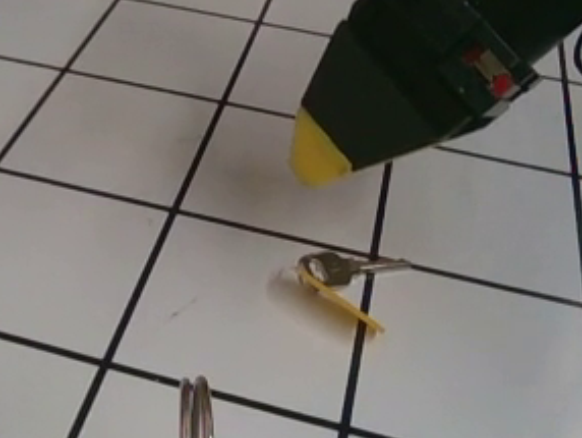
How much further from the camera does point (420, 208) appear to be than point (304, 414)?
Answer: Estimated 4.1 inches.
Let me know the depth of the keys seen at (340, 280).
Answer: About 14.9 inches.
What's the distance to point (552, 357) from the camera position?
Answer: The depth is 14.4 inches.
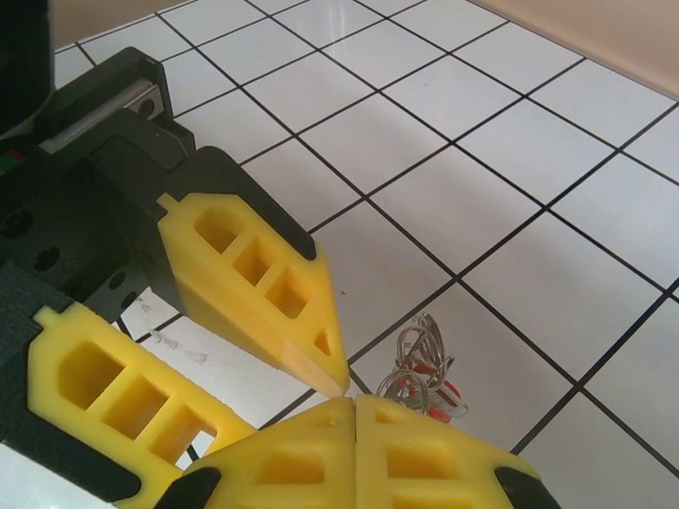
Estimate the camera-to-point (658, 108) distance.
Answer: Approximately 15.8 inches.
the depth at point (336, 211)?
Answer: Somewhere near 13.7 inches.
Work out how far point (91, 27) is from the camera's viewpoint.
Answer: The depth is 21.0 inches.
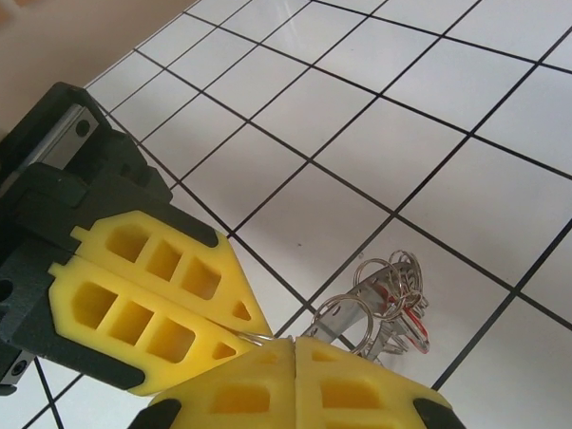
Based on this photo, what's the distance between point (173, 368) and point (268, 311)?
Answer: Around 7.4 inches.
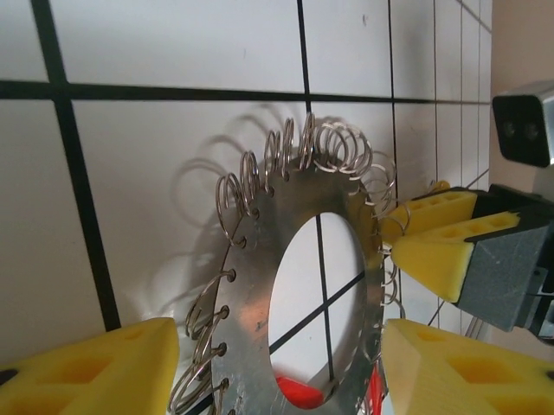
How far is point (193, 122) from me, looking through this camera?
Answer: 4.1 inches from the camera.
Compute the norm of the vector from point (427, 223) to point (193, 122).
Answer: I get 6.4 inches.
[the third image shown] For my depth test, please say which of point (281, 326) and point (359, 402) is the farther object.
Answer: That would be point (281, 326).
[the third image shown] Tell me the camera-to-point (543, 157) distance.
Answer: Somewhere near 11.3 inches.
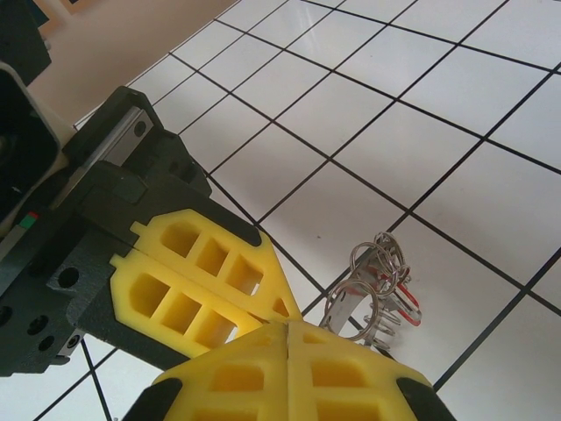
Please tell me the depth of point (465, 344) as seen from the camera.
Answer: Maybe 9.1 inches.
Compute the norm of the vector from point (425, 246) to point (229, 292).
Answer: They're about 8.4 inches apart.
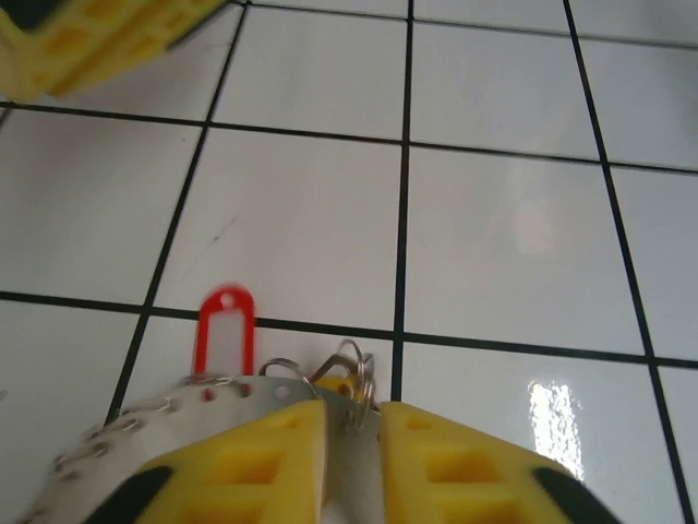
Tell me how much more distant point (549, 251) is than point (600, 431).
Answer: Point (549, 251) is farther by 1.3 inches.
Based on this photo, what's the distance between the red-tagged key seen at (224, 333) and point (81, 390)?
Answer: My estimate is 2.1 inches.
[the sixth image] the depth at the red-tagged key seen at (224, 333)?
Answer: Around 6.6 inches.
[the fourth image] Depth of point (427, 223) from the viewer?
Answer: That's 8.3 inches.
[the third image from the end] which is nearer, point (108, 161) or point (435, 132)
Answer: Point (108, 161) is the nearer one.
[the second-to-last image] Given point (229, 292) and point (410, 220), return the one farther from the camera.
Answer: Point (410, 220), I'd say.
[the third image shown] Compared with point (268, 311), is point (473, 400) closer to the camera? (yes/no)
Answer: Yes
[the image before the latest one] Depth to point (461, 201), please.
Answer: Roughly 11.2 inches.
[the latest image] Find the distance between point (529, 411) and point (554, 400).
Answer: Looks like 0.4 inches.
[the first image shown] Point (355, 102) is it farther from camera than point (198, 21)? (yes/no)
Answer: No
